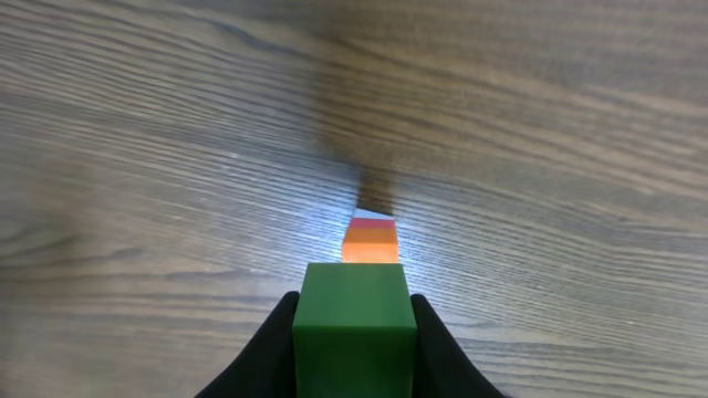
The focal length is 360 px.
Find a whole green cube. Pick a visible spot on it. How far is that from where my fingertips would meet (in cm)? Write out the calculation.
Where the fingertips would meet: at (353, 314), depth ≈ 9.9 cm
Whole green cube: at (355, 320), depth ≈ 7.4 cm
Ahead = object depth − fingertip depth = 7.4 − 9.9 = -2.5 cm
Right of the fingertips ≈ 0.0 cm
Down from the fingertips ≈ -0.7 cm
Total distance = √(ahead² + right² + down²) = √((-2.5)² + 0.0² + (-0.7)²) = 2.6 cm
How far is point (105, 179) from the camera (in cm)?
25.1
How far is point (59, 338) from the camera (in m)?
0.281
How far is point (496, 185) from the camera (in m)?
0.232
